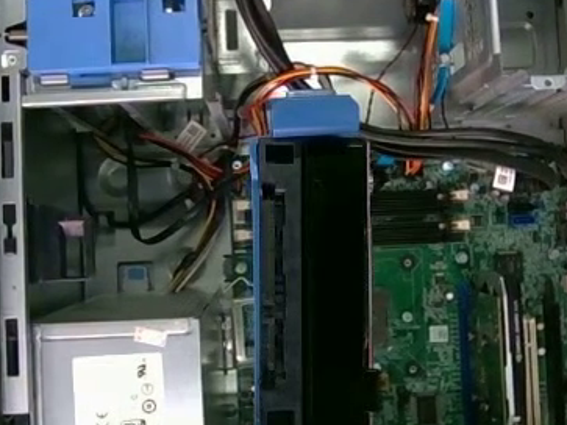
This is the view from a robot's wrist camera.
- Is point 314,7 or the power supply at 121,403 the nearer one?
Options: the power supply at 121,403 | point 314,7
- the power supply at 121,403
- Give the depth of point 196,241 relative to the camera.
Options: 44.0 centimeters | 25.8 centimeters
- 44.0 centimeters
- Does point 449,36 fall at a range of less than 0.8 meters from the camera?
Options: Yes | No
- Yes
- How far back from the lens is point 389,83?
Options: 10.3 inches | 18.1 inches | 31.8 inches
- 18.1 inches
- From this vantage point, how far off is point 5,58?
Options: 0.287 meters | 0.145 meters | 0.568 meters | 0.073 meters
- 0.287 meters
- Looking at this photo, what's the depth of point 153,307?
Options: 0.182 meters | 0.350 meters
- 0.350 meters
